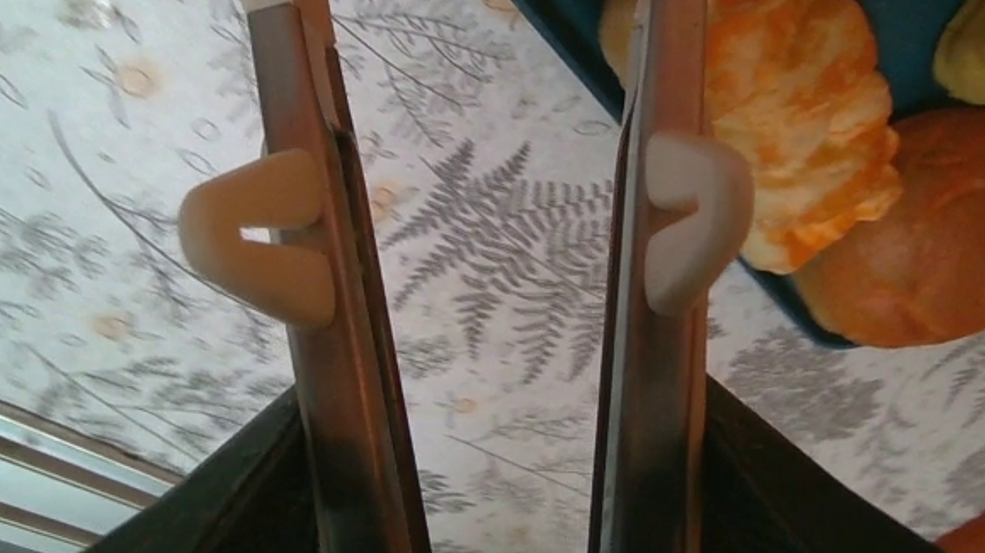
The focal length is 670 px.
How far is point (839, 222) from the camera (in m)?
0.200
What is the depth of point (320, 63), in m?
0.086
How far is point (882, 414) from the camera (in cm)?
35.1
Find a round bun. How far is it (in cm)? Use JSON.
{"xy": [931, 274], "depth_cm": 21.4}
